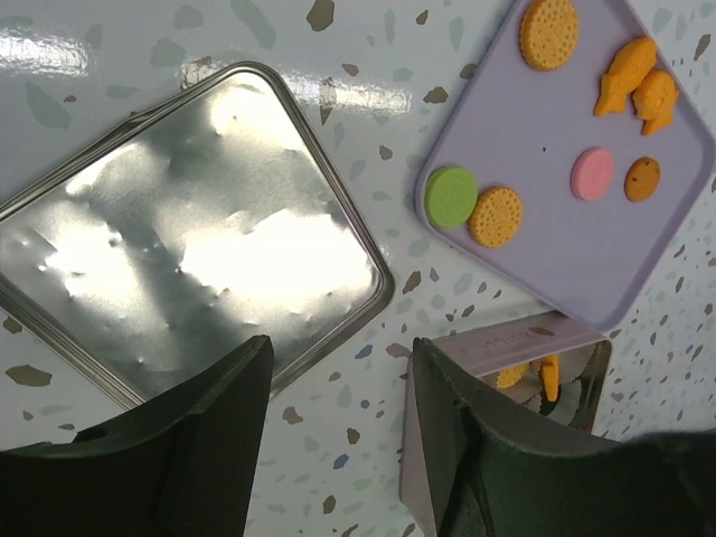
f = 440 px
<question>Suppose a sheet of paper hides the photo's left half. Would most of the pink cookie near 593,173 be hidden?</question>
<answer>No.</answer>
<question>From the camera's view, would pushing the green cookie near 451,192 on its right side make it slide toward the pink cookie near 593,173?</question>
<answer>No.</answer>
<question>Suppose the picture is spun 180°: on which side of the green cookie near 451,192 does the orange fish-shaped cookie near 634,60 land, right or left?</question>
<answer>Left.</answer>
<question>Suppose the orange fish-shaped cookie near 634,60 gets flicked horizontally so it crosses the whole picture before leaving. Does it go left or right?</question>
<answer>Left.</answer>
